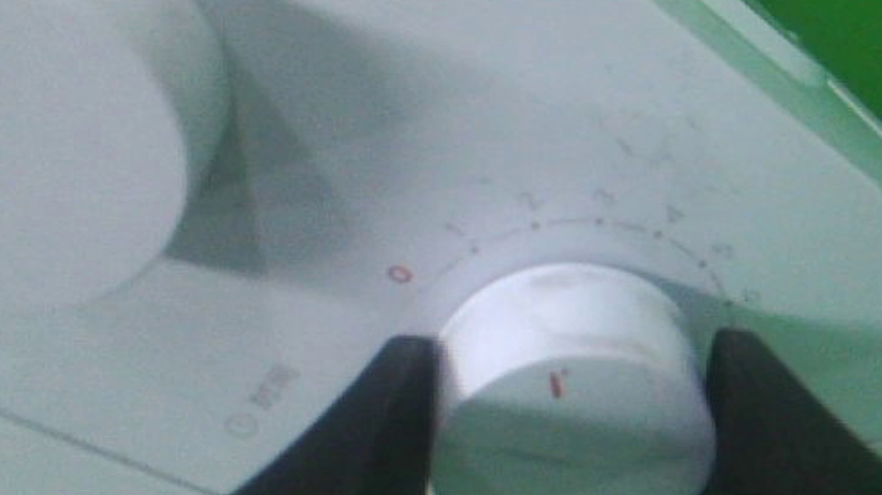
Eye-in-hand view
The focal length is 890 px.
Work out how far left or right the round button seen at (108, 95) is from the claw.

0.042 meters to the left.

